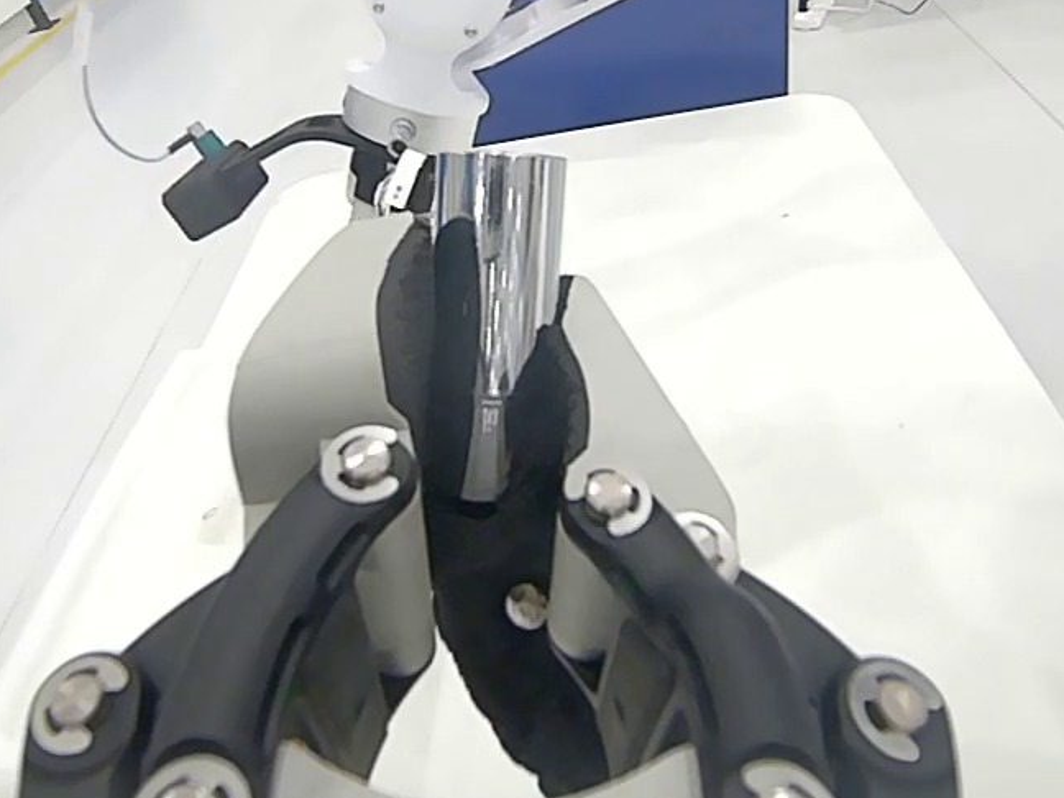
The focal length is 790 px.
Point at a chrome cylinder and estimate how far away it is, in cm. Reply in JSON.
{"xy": [495, 202], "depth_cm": 11.6}
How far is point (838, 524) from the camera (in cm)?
41.6
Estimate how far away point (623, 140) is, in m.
0.785
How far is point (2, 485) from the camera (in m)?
1.496
